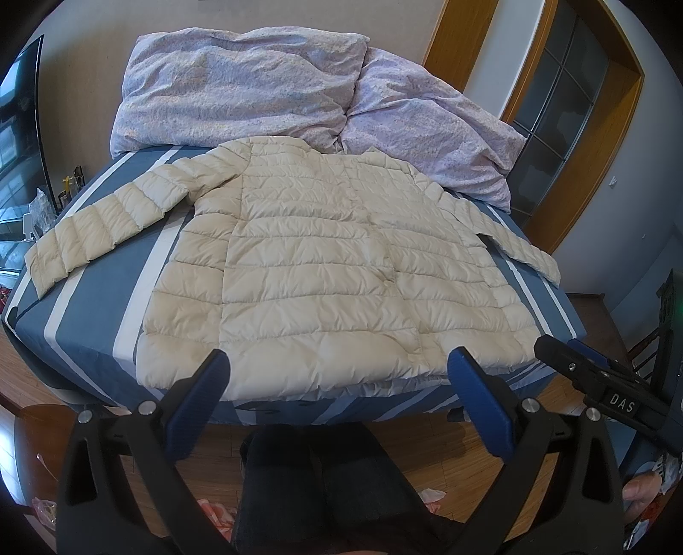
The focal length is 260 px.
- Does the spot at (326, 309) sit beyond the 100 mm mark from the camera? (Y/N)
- Y.
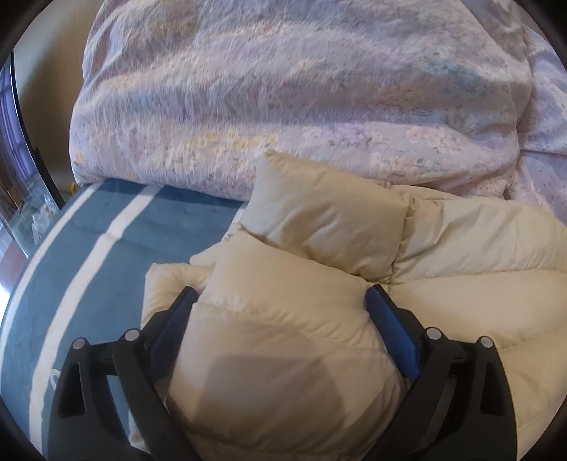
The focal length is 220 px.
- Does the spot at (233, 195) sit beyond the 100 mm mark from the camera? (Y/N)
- Y.
